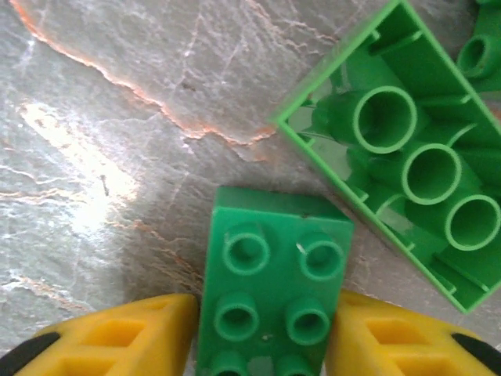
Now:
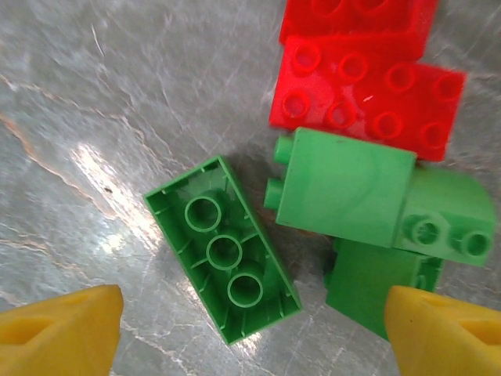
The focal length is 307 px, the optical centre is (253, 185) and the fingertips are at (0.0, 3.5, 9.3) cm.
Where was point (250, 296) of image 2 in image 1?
[480, 229]
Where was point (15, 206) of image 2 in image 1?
[19, 132]
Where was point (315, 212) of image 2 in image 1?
out of view
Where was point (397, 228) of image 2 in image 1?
out of view
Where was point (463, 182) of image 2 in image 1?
out of view
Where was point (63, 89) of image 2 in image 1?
out of view
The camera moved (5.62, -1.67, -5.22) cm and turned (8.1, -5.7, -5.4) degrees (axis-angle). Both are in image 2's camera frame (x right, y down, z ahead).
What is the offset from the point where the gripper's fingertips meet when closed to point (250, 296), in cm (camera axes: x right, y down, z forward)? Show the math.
Match in image 1: (480, 229)
Lens distortion: small
With the camera's turn undone = (480, 229) rotated by (-8.1, 5.7, 5.4) degrees = (533, 306)
Shift in x = 533 - 250 = 283 px
Pixels from centre = 533 - 253 = 280 px
Depth = (focal length × move right - pixels from centre × move ahead) / shift = (307 × 5.62 - 280 × (-5.22)) / 283 = (1725.34 - (-1461.6)) / 283 = 3186.94 / 283 = 11.3 cm
Right of the camera = (x - centre x) × depth / focal length = (250 - 253) × 11.3 / 307 = -0.1 cm
Down from the camera = (y - centre y) × depth / focal length = (296 - 185) × 11.3 / 307 = 4.1 cm
Offset = (right, down, depth) - fingertips = (-0.1, 4.1, 11.3) - (0.0, 3.5, 9.3) = (-0.1, 0.6, 2.0) cm
Is that point where the fingertips would close? no
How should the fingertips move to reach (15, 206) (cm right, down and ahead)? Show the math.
Match in image 1: (19, 132)
Lens distortion: small
With the camera's turn undone = (19, 132) rotated by (-8.1, 5.7, 5.4) degrees = (71, 159)
Shift in x = 71 - 15 = 56 px
Pixels from centre = 71 - 253 = -182 px
Depth = (focal length × move right - pixels from centre × move ahead) / shift = (307 × 5.62 - (-182) × (-5.22)) / 56 = (1725.34 - 950.04) / 56 = 775.3 / 56 = 13.8 cm
Right of the camera = (x - centre x) × depth / focal length = (15 - 253) × 13.8 / 307 = -10.7 cm
Down from the camera = (y - centre y) × depth / focal length = (206 - 185) × 13.8 / 307 = 0.9 cm
Offset = (right, down, depth) - fingertips = (-10.7, 0.9, 13.8) - (0.0, 3.5, 9.3) = (-10.7, -2.6, 4.5) cm
Is that point where the fingertips would close? no
